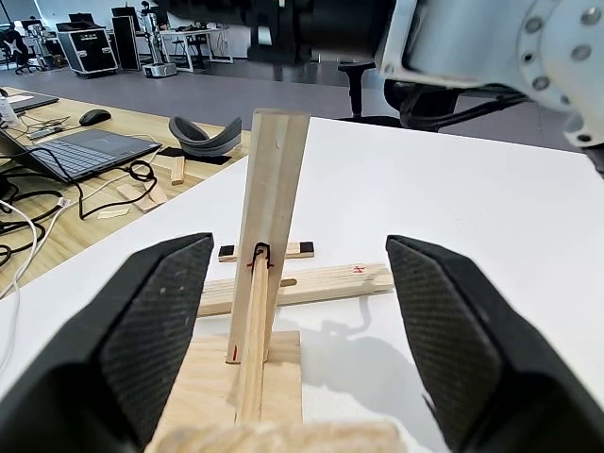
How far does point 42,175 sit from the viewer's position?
0.624 m

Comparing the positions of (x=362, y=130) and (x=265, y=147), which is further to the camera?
(x=362, y=130)

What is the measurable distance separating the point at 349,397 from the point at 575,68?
0.878 feet

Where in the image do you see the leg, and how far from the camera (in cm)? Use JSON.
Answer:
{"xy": [269, 217], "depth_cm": 15.1}

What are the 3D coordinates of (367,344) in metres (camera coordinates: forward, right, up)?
(0.296, 0.070, -0.115)

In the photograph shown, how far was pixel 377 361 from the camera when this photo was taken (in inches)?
11.09

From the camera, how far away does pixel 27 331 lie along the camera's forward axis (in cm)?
31.6

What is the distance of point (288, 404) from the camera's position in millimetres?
235

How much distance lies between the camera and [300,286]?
33.9 cm

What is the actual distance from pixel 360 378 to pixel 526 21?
27.5 centimetres

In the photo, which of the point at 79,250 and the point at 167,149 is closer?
the point at 79,250

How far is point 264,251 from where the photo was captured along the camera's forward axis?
0.156 metres

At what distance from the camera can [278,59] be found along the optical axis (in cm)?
15.8

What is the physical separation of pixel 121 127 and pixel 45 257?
2.102ft

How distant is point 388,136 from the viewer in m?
0.752

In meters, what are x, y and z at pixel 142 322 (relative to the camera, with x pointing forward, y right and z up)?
(0.061, -0.034, -0.019)

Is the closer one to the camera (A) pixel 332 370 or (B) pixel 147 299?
(B) pixel 147 299

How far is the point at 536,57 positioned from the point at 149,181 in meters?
0.632
